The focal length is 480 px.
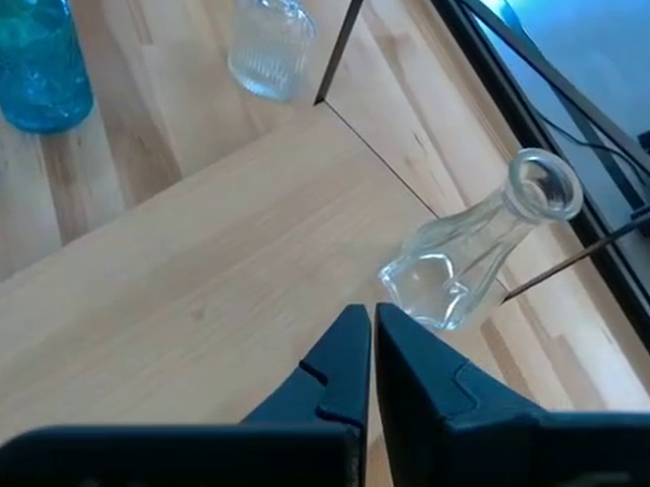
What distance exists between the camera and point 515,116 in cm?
46.5

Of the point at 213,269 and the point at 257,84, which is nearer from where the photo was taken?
the point at 213,269

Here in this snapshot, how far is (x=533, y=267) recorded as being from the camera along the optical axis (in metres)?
0.405

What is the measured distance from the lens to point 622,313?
1.339ft

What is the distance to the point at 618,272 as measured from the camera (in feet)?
1.338

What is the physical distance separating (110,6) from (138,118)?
123 mm

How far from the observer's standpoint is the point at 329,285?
11.81 inches

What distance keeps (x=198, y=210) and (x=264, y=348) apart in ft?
0.316

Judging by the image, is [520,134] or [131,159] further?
[520,134]

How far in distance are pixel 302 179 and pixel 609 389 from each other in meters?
0.292

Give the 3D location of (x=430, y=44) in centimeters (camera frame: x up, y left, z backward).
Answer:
(20.8, -11.0, -49.5)

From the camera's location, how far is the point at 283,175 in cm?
32.7

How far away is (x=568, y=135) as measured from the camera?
5.919 feet

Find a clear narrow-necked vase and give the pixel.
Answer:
(470,257)

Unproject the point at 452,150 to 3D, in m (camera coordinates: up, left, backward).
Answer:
(0.086, -0.118, -0.439)

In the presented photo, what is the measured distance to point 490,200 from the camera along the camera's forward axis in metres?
0.224

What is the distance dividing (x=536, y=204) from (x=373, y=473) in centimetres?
20.0

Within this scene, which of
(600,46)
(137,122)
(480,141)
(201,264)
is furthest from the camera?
(600,46)
